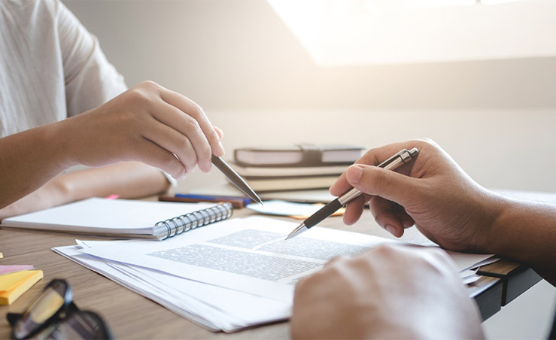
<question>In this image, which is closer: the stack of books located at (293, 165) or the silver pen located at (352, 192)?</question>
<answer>the silver pen</answer>
